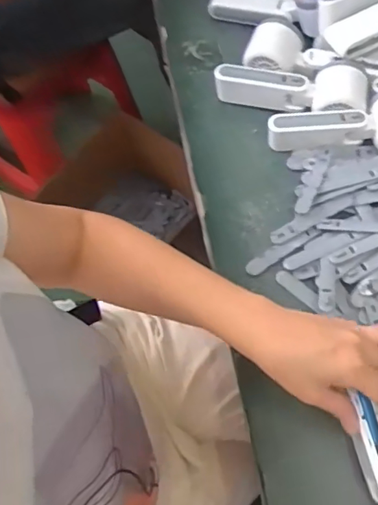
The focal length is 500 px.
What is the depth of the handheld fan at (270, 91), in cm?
54.8
